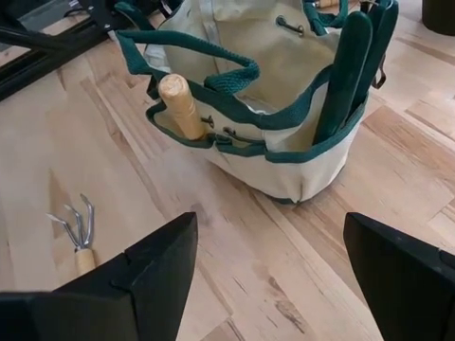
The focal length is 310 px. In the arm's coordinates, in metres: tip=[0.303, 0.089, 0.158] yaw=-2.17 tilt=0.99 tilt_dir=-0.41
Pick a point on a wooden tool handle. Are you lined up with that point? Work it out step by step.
Wooden tool handle: at (179, 107)
Where the gripper would land if lowered vertically: (322, 309)
Offset right in the picture ≈ -0.062 m
Offset up in the picture ≈ 0.096 m
Picture right, in the arm's axes = (cos(yaw), sin(yaw)) = (cos(-2.17), sin(-2.17)) = (-0.564, -0.826)
Picture up, in the arm's axes = (-sin(yaw), cos(yaw)) = (0.826, -0.564)
Move = offset right · picture right + offset up · picture up = -0.062 · (-0.564, -0.826) + 0.096 · (0.826, -0.564) = (0.114, -0.003) m
New position = tip + move = (0.303, 0.089) + (0.114, -0.003) = (0.417, 0.086) m
Distance to move = √(0.114² + (-0.003)²) = 0.114 m
Lined up (within 0.02 m)? 0.114 ≥ 0.02, so no
